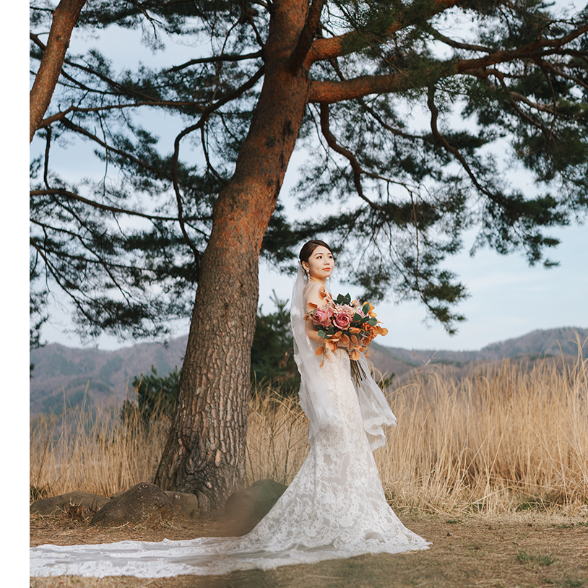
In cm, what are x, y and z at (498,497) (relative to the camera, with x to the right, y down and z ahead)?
(168, 167, 590)

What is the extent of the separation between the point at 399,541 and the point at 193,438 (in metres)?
2.17

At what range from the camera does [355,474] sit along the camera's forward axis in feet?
13.7

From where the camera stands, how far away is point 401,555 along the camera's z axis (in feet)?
12.6

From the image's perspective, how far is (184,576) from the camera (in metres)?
3.69

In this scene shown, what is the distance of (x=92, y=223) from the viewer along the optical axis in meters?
8.32

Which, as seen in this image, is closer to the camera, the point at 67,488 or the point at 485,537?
the point at 485,537

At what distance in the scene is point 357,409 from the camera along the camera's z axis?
4.34 metres

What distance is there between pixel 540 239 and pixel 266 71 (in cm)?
372

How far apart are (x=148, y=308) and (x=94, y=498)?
314cm

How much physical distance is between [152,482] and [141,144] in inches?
172

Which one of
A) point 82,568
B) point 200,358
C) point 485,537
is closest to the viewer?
point 82,568

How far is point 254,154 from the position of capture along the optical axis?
6.19 m

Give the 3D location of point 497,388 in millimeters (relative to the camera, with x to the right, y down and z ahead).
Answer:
(1906, 890, 6718)

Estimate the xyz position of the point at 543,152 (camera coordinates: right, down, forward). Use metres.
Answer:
(2.78, -1.58, 7.89)

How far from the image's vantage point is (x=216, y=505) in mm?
5520

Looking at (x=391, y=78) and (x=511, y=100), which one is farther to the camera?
(x=511, y=100)

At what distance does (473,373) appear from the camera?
22.7 feet

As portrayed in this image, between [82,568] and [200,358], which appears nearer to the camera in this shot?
[82,568]

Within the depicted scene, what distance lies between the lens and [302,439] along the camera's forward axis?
6459 mm

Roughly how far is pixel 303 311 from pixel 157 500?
6.24 ft

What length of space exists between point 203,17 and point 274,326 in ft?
12.3

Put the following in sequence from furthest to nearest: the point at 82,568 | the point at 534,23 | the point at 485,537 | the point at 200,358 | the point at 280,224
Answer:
the point at 280,224, the point at 534,23, the point at 200,358, the point at 485,537, the point at 82,568
